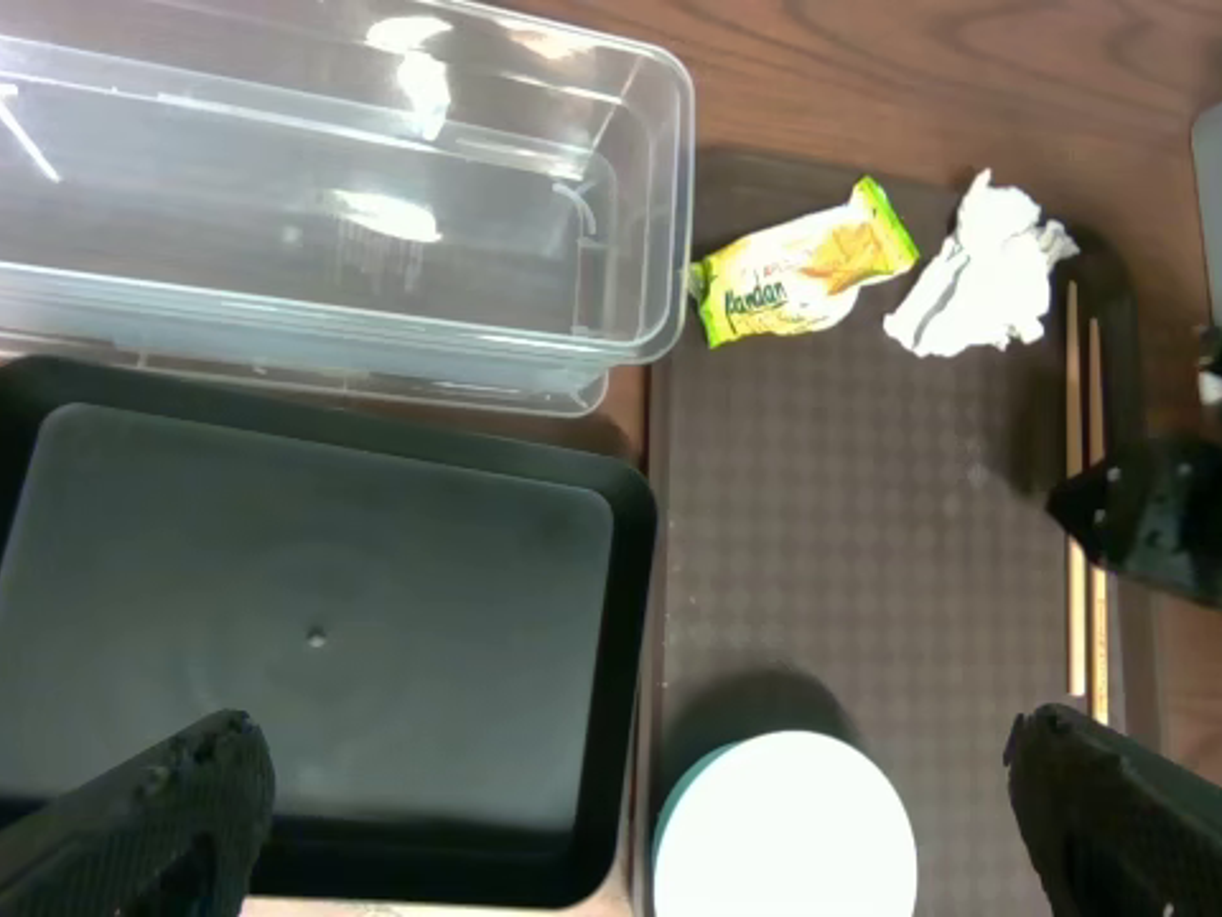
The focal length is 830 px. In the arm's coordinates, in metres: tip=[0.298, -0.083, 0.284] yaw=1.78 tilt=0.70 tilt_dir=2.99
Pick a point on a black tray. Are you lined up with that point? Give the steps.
Black tray: pixel (207, 548)
Where the gripper would land if lowered straight down: (444, 653)
Error right in the picture: about -0.100 m
Error up in the picture: about 0.043 m
Picture right, in the arm's axes = (cos(yaw), sin(yaw)) = (cos(1.78), sin(1.78)) = (-0.208, 0.978)
Picture up, in the arm's axes = (-sin(yaw), cos(yaw)) = (-0.978, -0.208)
Move = error right * picture right + error up * picture up = -0.100 * (-0.208, 0.978) + 0.043 * (-0.978, -0.208) = (-0.021, -0.107) m
Target = tip + move = (0.298, -0.083) + (-0.021, -0.107) = (0.277, -0.190) m
Distance to move = sqrt((-0.021)^2 + (-0.107)^2) = 0.109 m
Lined up (within 0.02 m)? 0.109 >= 0.02, so no
